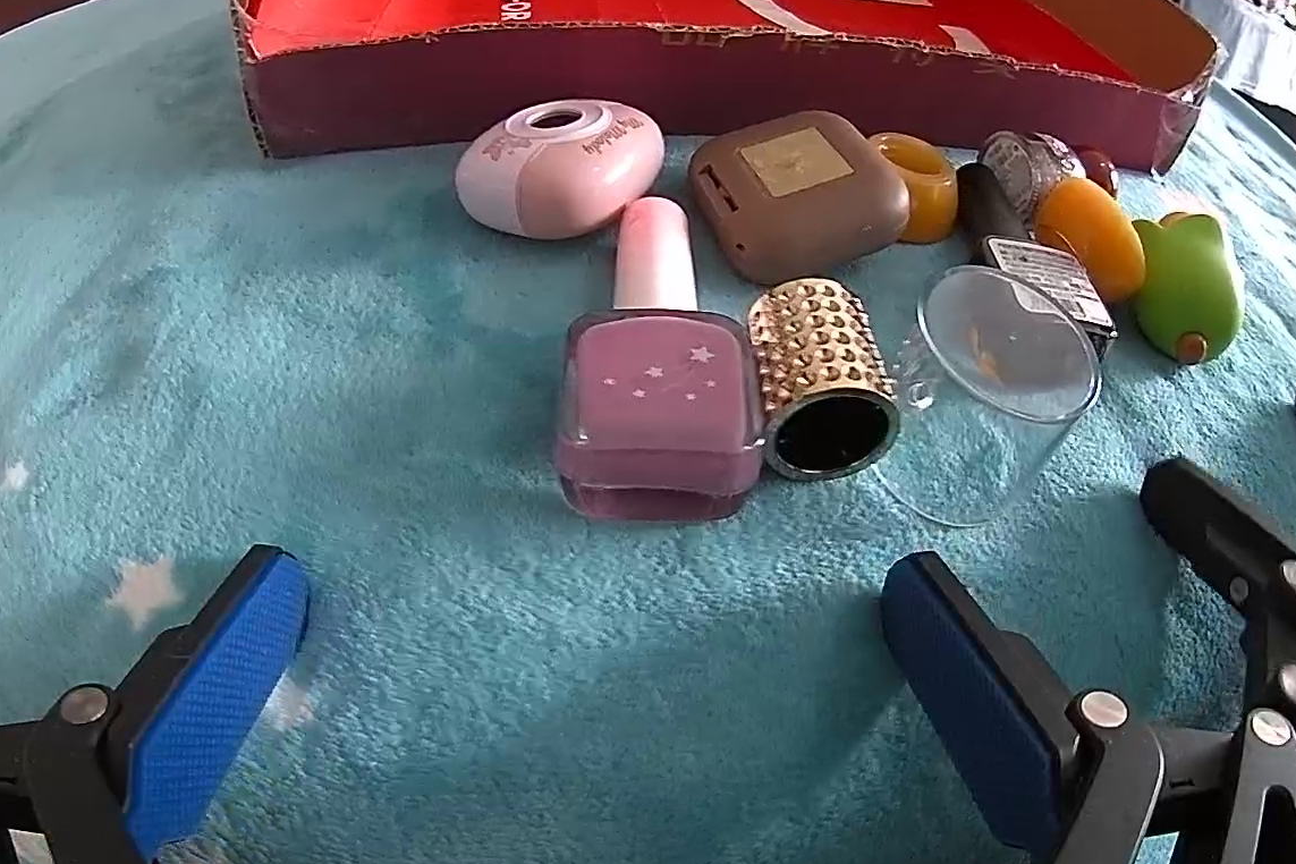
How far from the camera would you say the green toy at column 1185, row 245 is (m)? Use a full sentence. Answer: Along the camera's viewing axis, the green toy at column 1185, row 245 is 0.141 m out.
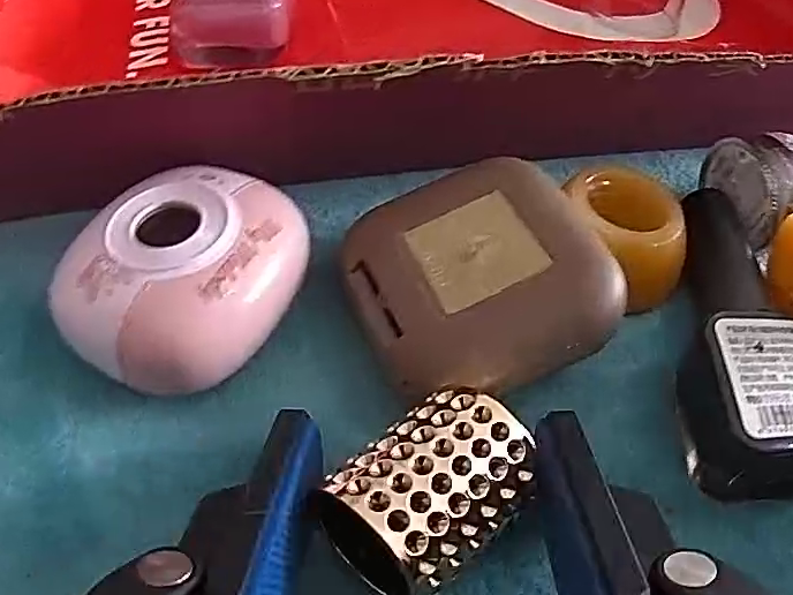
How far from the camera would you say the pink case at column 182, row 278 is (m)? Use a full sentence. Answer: Along the camera's viewing axis, the pink case at column 182, row 278 is 0.121 m out.
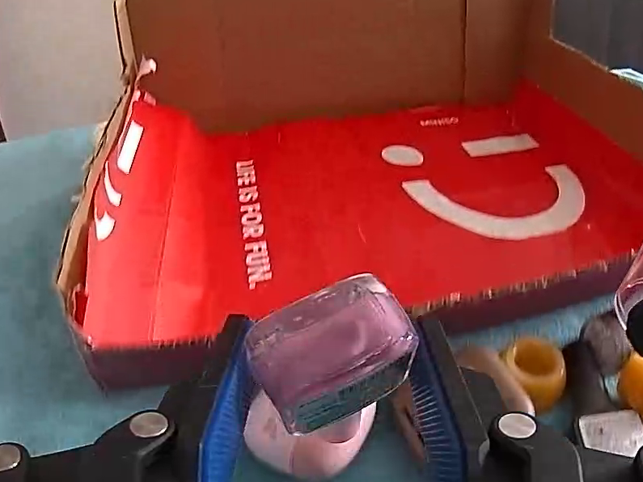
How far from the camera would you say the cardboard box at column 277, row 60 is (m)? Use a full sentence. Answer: Along the camera's viewing axis, the cardboard box at column 277, row 60 is 0.399 m out.
